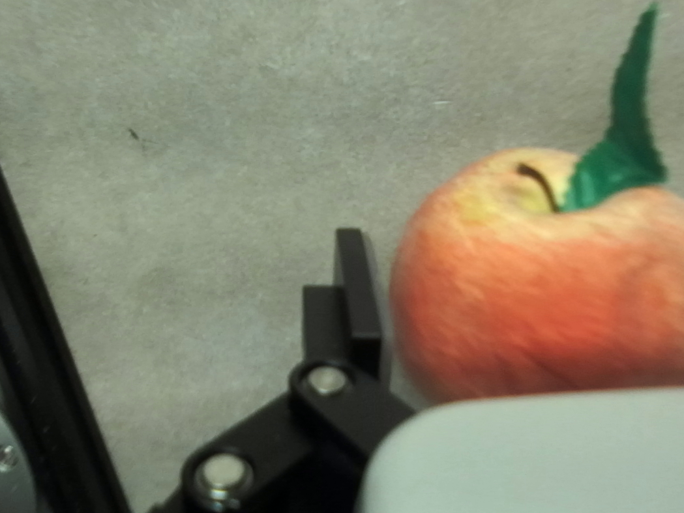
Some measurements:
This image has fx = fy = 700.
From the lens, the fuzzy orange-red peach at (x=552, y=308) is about 145 mm away.
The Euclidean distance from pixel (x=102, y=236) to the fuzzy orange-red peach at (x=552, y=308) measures 147 mm.
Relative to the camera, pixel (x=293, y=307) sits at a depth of 228 mm.
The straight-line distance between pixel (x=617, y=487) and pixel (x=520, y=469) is 9 mm.
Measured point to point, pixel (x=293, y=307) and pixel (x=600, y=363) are 106 mm apart.
